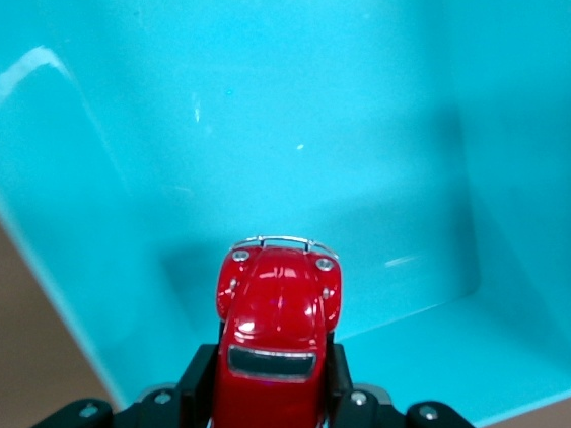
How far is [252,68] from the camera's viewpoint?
0.234 metres

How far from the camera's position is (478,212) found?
0.910 feet

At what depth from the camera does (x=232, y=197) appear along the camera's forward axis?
25.6 centimetres

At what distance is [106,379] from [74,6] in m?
0.189

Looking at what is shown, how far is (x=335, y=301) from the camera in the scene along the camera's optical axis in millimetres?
144

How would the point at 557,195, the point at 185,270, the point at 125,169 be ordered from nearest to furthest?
the point at 557,195, the point at 125,169, the point at 185,270

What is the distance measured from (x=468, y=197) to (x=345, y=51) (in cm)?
13.6

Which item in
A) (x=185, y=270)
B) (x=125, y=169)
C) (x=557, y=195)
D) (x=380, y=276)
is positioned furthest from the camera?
(x=380, y=276)

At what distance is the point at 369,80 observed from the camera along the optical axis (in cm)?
24.5

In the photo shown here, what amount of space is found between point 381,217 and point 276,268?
151 millimetres

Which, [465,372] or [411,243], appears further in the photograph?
[411,243]

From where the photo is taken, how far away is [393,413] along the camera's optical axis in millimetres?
114

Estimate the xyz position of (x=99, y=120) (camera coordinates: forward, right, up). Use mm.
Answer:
(228, -106, 54)

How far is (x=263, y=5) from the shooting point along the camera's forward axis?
0.224 metres

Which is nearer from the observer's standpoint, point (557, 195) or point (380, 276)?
point (557, 195)

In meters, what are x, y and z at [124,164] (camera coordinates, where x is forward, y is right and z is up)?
(0.238, -0.096, 0.029)

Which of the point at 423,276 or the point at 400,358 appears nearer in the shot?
the point at 400,358

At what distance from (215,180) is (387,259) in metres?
0.136

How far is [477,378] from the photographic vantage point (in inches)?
9.36

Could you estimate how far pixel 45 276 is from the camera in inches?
6.09

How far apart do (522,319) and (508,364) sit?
38 millimetres

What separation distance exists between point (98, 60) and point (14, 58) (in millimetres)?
52

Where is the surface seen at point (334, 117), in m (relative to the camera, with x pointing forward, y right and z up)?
(0.249, 0.031, 0.061)
